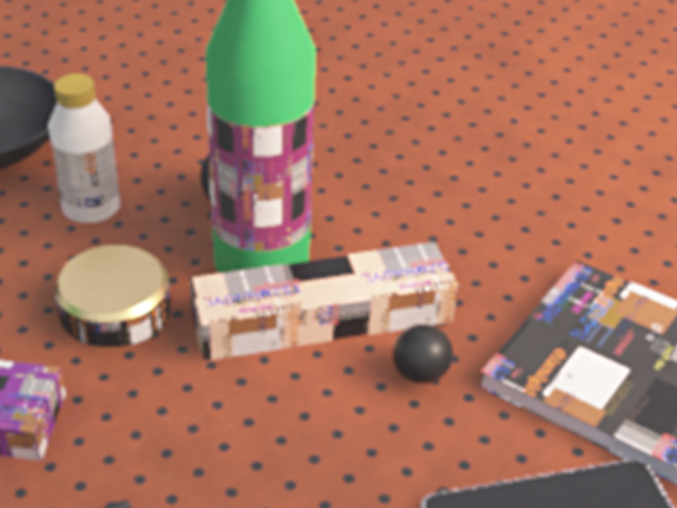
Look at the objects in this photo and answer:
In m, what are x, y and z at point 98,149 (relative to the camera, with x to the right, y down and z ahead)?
(-0.191, -0.084, 0.885)

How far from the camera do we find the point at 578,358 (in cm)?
80.2

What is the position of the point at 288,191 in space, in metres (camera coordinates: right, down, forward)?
(-0.036, -0.045, 0.815)

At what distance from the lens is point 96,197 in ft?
2.99

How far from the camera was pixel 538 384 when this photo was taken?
2.562ft

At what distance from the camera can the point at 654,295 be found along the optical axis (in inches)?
33.75

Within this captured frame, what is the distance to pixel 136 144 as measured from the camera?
1.01 meters

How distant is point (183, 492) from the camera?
0.71 meters

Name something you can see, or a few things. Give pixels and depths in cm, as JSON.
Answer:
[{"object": "can", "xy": [113, 297], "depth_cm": 80.3}, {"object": "bottle", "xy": [83, 151], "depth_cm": 88.0}]

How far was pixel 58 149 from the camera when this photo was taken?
88.4 centimetres

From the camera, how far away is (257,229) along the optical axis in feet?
2.72
